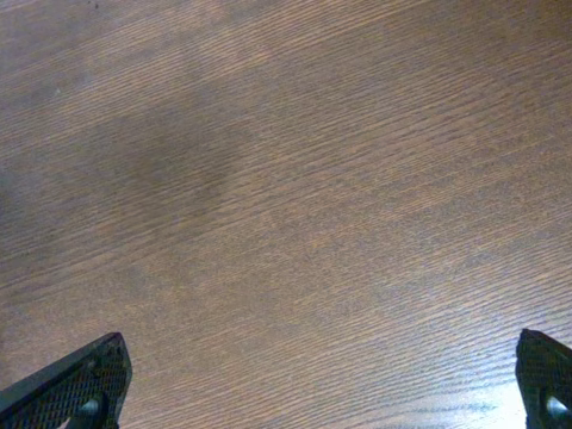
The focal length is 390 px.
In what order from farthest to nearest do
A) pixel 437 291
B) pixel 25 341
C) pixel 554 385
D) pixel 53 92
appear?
pixel 53 92, pixel 25 341, pixel 437 291, pixel 554 385

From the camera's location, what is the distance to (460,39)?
0.270m

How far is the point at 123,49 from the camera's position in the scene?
299mm

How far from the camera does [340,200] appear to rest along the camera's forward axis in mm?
262

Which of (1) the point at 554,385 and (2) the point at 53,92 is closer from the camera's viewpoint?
(1) the point at 554,385

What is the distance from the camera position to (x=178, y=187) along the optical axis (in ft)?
0.908

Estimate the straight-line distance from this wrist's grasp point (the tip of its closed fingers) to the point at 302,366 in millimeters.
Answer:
166

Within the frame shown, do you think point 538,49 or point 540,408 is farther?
point 538,49

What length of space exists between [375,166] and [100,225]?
0.643 feet

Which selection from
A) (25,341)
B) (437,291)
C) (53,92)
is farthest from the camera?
(53,92)

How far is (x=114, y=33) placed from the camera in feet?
0.989

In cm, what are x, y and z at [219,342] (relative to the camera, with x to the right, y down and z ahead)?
(-4.3, 8.4, 25.7)

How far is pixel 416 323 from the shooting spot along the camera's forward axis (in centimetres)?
24.4

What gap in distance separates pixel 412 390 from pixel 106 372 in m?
0.205

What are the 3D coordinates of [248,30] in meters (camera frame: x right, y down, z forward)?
(-0.028, -0.138, 0.290)

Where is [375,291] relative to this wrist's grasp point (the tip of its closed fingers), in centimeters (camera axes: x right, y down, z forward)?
(5.3, 1.6, 15.5)

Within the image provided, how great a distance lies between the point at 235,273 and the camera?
263 millimetres

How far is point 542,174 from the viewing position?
0.249 metres

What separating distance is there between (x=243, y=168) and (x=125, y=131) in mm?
92

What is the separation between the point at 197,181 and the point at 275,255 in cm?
7.6

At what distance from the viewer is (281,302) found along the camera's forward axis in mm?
256

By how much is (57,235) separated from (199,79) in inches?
5.88

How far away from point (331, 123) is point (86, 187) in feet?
0.592

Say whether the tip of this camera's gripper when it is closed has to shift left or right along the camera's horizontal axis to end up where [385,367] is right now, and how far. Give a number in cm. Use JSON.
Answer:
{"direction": "right", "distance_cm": 5.7}

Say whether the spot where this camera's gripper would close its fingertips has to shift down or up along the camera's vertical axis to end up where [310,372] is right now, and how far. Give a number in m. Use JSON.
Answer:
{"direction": "down", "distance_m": 0.067}

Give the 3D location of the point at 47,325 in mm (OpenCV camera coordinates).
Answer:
(-161, 75, 272)

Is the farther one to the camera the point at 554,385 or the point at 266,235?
the point at 266,235
